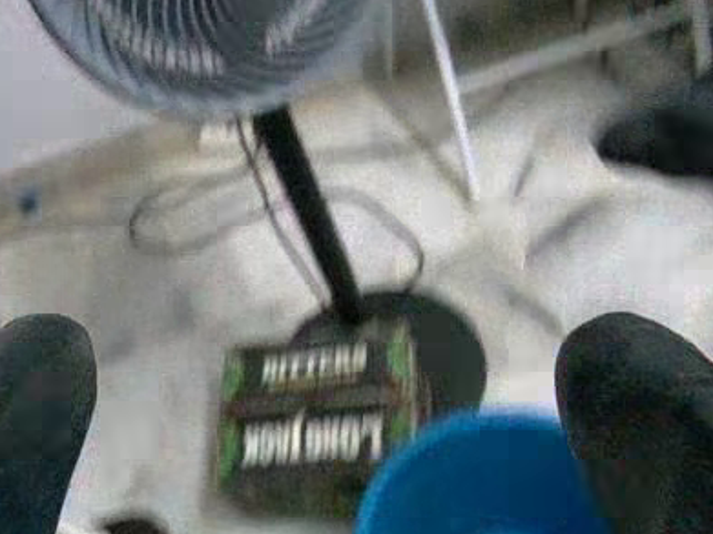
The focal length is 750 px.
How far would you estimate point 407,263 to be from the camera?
110.3cm

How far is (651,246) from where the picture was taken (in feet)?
3.497

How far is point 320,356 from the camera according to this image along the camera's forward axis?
855mm

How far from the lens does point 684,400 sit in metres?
0.078

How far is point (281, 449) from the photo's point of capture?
0.806 m

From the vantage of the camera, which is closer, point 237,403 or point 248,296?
point 237,403

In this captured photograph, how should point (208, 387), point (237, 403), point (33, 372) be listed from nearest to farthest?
point (33, 372) → point (237, 403) → point (208, 387)

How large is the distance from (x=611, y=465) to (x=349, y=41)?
474 mm

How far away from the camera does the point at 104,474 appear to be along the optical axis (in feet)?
3.106

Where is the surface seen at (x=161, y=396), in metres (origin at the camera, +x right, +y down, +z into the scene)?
(-0.274, 0.182, 1.013)

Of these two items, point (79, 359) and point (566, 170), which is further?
point (566, 170)

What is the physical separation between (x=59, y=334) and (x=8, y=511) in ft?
0.078

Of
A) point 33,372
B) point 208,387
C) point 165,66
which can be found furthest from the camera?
point 208,387

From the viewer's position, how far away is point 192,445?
3.146ft

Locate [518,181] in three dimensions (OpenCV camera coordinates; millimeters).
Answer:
(244, -129, 1178)

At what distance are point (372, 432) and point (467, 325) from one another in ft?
0.852

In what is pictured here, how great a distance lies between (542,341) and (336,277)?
312 mm

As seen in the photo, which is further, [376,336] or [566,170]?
[566,170]

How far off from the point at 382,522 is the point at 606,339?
62.6 cm

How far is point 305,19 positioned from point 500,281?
0.620 meters

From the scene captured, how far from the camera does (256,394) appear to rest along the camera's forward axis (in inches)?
33.31

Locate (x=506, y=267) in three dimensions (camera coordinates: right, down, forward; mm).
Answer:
(207, 2, 1077)

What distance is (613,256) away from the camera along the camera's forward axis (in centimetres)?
106.5
